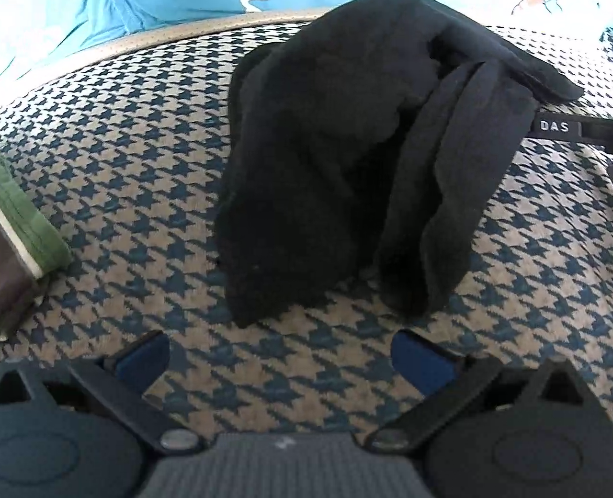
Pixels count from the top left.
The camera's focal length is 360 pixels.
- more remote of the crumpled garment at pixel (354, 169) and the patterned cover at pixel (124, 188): the patterned cover
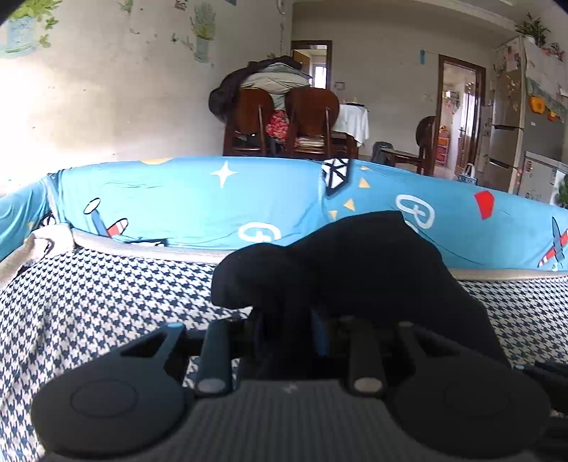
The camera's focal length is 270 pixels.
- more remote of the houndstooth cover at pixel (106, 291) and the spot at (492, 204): the spot at (492, 204)
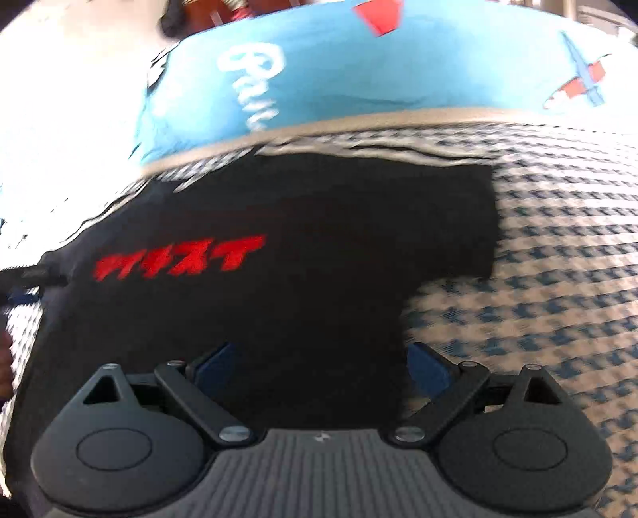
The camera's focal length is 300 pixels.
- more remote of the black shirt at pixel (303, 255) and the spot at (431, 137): the spot at (431, 137)
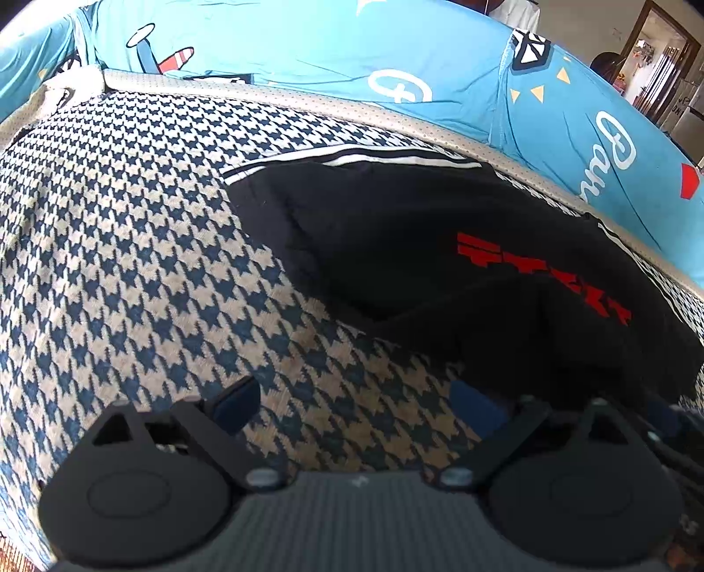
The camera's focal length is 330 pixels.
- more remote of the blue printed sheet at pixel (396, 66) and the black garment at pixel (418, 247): the blue printed sheet
